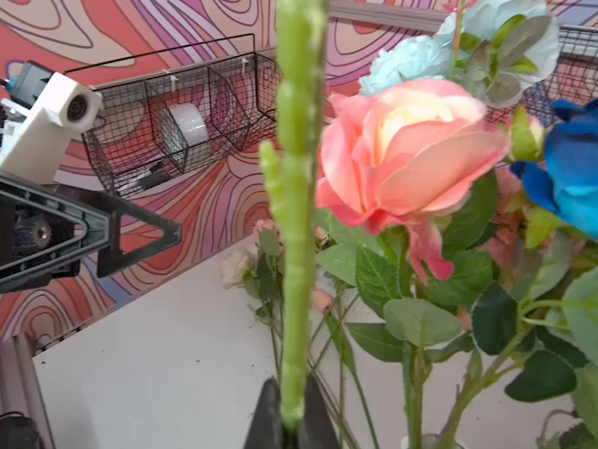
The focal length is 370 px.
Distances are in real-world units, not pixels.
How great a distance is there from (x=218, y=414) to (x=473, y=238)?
1.629ft

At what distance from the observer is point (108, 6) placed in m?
0.539

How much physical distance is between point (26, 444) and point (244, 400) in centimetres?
27.7

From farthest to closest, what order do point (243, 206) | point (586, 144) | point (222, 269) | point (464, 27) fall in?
point (243, 206)
point (222, 269)
point (464, 27)
point (586, 144)

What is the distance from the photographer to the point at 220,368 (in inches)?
24.56

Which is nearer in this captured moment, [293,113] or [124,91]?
[293,113]

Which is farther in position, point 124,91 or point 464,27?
point 124,91

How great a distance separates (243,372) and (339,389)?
0.514 feet

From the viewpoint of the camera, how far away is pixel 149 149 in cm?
66.5

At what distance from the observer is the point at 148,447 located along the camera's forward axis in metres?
0.533

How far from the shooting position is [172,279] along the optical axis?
0.779 metres

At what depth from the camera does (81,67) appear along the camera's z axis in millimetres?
552

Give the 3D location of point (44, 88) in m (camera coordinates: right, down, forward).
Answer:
(-0.177, -0.089, 0.239)

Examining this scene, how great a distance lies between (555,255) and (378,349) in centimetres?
13.1

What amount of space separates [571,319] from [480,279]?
0.058 metres

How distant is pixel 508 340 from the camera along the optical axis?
7.55 inches

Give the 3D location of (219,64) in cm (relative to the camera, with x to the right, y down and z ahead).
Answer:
(-15.6, -29.2, 68.2)

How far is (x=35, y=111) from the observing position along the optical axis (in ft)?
0.777

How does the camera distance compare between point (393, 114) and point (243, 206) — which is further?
point (243, 206)

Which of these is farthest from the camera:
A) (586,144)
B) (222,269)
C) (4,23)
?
(222,269)

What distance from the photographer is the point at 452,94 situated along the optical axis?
0.156 metres

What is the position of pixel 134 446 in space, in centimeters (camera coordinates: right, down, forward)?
(-23.3, 29.0, 53.4)

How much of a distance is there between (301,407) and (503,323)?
0.149m
